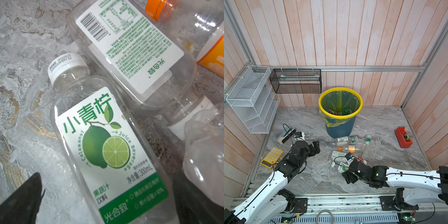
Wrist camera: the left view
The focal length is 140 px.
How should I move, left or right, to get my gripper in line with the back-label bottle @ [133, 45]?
Relative to the end effector, the back-label bottle @ [133, 45] falls on the right.

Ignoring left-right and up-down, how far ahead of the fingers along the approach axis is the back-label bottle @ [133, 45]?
The forward distance from the fingertips along the tool axis to the back-label bottle @ [133, 45] is 75mm.

